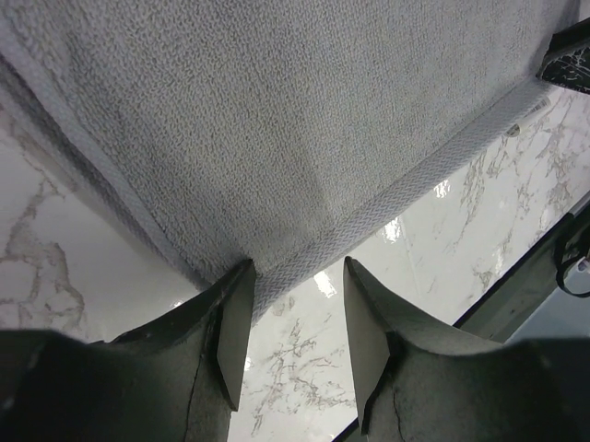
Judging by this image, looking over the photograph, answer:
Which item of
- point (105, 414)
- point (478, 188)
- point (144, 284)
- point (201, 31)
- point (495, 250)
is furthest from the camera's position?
point (495, 250)

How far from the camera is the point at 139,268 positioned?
128mm

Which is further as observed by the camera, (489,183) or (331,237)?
(489,183)

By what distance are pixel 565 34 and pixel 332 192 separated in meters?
0.154

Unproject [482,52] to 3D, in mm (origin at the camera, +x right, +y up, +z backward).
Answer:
(86, 80, -169)

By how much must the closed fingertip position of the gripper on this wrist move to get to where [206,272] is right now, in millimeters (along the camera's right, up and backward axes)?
(-33, 0, 13)

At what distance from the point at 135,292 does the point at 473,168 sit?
196mm

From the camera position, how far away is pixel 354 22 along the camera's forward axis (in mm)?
125

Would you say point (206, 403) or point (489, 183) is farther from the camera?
point (489, 183)

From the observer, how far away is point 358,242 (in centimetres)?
17.1

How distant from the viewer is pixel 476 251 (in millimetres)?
272

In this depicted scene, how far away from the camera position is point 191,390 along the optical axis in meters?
0.068

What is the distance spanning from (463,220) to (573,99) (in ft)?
0.392

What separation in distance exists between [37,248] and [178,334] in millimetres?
64

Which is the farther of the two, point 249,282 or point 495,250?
point 495,250

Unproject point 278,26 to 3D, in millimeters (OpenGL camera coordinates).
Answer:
(-7, 61, -112)

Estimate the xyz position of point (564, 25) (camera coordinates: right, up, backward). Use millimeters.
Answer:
(144, 107, -194)

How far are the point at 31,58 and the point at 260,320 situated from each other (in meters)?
0.133

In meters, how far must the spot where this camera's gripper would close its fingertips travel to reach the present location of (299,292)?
0.036

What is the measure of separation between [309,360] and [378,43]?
170 millimetres

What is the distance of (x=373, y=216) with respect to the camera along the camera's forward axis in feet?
0.554

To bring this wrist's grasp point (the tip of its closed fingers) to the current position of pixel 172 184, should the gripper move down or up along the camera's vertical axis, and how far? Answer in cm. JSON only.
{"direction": "up", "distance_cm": 3.1}

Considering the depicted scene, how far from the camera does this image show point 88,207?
0.110 m

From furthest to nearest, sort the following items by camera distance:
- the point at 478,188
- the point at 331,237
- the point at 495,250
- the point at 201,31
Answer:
the point at 495,250, the point at 478,188, the point at 331,237, the point at 201,31

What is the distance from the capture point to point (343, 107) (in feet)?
0.453

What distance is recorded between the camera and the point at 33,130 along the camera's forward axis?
0.092 meters

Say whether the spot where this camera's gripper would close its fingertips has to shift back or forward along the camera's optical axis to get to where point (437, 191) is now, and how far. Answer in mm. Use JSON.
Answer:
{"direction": "forward", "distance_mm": 60}
